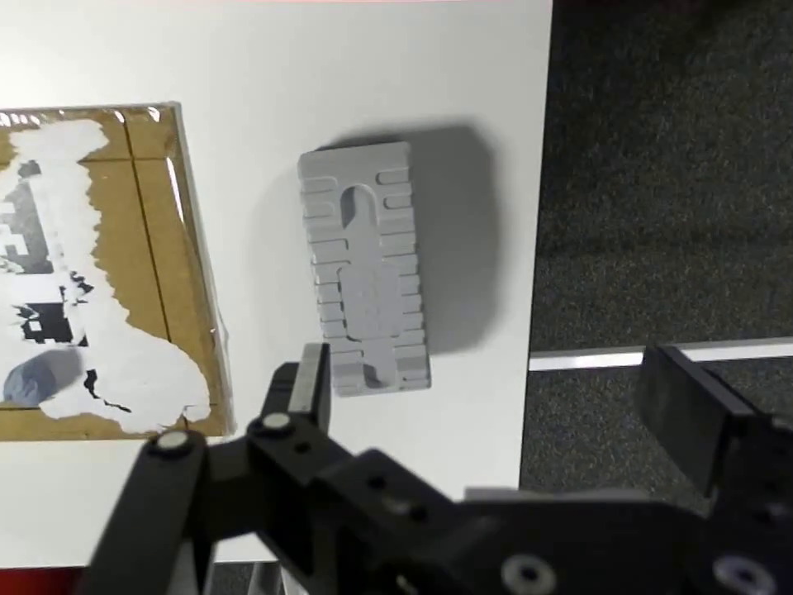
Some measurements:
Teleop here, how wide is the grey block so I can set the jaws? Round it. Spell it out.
Two inches
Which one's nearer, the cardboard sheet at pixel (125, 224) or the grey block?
The grey block
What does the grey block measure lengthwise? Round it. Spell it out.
Five inches
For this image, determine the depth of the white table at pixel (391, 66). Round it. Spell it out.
Twelve inches
